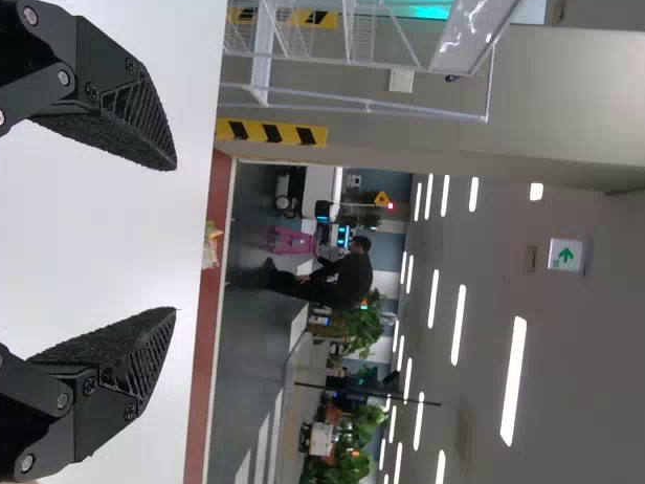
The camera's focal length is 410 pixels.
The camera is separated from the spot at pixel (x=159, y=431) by 58 cm.
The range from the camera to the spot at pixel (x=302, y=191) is 493 cm.
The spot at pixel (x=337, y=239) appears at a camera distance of 921 cm.
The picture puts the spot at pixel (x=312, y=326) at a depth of 896 cm.
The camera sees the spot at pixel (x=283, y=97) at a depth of 220 cm.
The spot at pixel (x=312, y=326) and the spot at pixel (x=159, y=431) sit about 853 cm from each other.
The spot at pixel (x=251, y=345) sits 450 cm from the camera.
